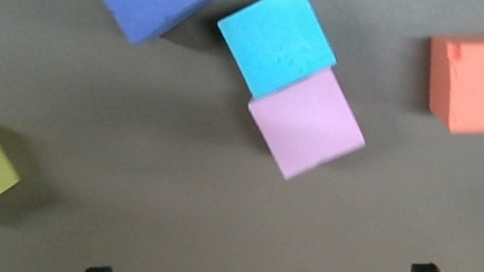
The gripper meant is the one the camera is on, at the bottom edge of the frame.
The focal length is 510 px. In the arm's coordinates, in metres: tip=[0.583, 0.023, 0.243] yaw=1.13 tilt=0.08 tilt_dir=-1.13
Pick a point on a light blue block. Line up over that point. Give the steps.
Light blue block: at (275, 37)
Spot straight below the gripper: (291, 127)
Error right in the picture ≈ -0.011 m
Error up in the picture ≈ 0.062 m
Picture right, in the arm's axes = (cos(yaw), sin(yaw)) = (cos(1.13), sin(1.13)) = (0.427, 0.904)
Picture up, in the arm's axes = (-sin(yaw), cos(yaw)) = (-0.904, 0.427)
Move = error right · picture right + error up · picture up = -0.011 · (0.427, 0.904) + 0.062 · (-0.904, 0.427) = (-0.061, 0.017) m
Target = tip + move = (0.583, 0.023) + (-0.061, 0.017) = (0.522, 0.040) m
Length of the move = √((-0.061)² + 0.017²) = 0.063 m
Lined up before the move (within 0.02 m)? 0.063 ≥ 0.02, so no
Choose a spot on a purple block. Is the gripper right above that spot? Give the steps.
Purple block: at (307, 124)
Spot straight below the gripper: (291, 127)
Error right in the picture ≈ 0.010 m
Error up in the picture ≈ 0.002 m
Picture right, in the arm's axes = (cos(yaw), sin(yaw)) = (cos(1.13), sin(1.13)) = (0.427, 0.904)
Picture up, in the arm's axes = (-sin(yaw), cos(yaw)) = (-0.904, 0.427)
Move = error right · picture right + error up · picture up = 0.010 · (0.427, 0.904) + 0.002 · (-0.904, 0.427) = (0.002, 0.010) m
Target = tip + move = (0.583, 0.023) + (0.002, 0.010) = (0.585, 0.033) m
Length of the move = √(0.002² + 0.010²) = 0.010 m
Lined up (within 0.02 m)? 0.010 < 0.02, so yes
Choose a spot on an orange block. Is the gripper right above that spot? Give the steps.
Orange block: at (483, 76)
Spot straight below the gripper: (291, 127)
Error right in the picture ≈ 0.126 m
Error up in the picture ≈ 0.035 m
Picture right, in the arm's axes = (cos(yaw), sin(yaw)) = (cos(1.13), sin(1.13)) = (0.427, 0.904)
Picture up, in the arm's axes = (-sin(yaw), cos(yaw)) = (-0.904, 0.427)
Move = error right · picture right + error up · picture up = 0.126 · (0.427, 0.904) + 0.035 · (-0.904, 0.427) = (0.022, 0.129) m
Target = tip + move = (0.583, 0.023) + (0.022, 0.129) = (0.605, 0.152) m
Length of the move = √(0.022² + 0.129²) = 0.131 m
Lined up (within 0.02 m)? 0.131 ≥ 0.02, so no
